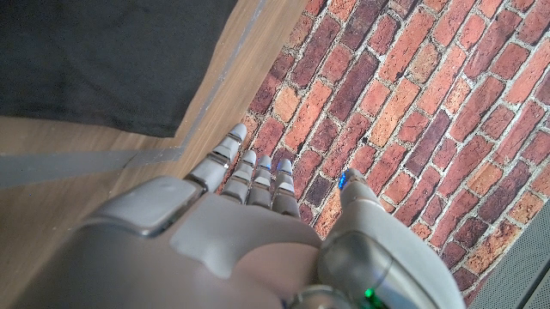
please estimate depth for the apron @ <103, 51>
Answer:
Roughly 86 millimetres
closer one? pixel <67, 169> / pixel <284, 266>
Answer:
Pixel <284, 266>
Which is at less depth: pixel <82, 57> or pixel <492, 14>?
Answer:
Pixel <82, 57>
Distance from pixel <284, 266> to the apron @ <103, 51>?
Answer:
Roughly 115 millimetres
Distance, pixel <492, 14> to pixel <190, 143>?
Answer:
Roughly 827 millimetres
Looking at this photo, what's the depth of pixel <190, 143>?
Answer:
Roughly 282 millimetres
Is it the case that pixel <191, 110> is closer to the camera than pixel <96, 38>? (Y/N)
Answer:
N
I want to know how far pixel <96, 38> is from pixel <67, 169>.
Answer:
Roughly 88 millimetres
